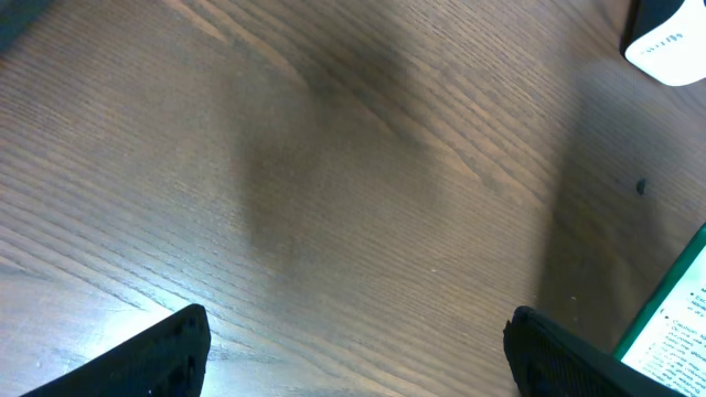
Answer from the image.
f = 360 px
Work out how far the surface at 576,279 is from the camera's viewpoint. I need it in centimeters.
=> The camera is 32.3 cm from the surface at 576,279.
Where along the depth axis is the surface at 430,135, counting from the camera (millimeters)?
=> The surface at 430,135 sits about 290 mm away.
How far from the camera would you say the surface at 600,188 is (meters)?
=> Somewhere near 0.342 m.
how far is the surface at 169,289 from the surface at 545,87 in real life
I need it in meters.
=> Somewhere around 0.352 m.
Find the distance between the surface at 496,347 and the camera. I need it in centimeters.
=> Roughly 29.2 cm.
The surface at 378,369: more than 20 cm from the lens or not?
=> Yes.
